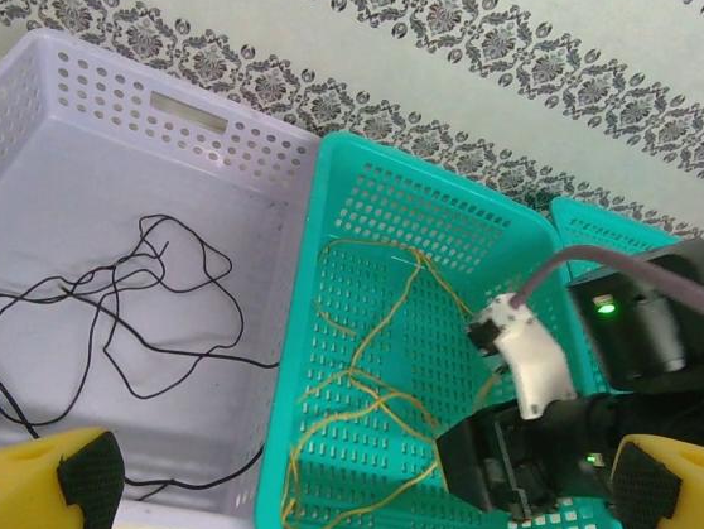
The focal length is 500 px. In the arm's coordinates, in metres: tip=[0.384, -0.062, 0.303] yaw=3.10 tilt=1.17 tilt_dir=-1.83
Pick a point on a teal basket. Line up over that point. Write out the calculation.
Teal basket: at (375, 192)
Spot straight below the gripper: below the image
Gap right in the image: about 0.112 m
Gap up in the image: about 0.329 m
Image right, in the arm's axes = (cos(yaw), sin(yaw)) = (cos(3.10), sin(3.10)) = (-0.999, 0.042)
Image up, in the arm's axes = (-sin(yaw), cos(yaw)) = (-0.042, -0.999)
Move = gap right * image right + gap up * image up = 0.112 * (-0.999, 0.042) + 0.329 * (-0.042, -0.999) = (-0.126, -0.324) m
Goal = tip + move = (0.384, -0.062) + (-0.126, -0.324) = (0.258, -0.386) m
Length of the move = sqrt((-0.126)^2 + (-0.324)^2) = 0.348 m
Already lined up (within 0.02 m)? 0.348 >= 0.02, so no
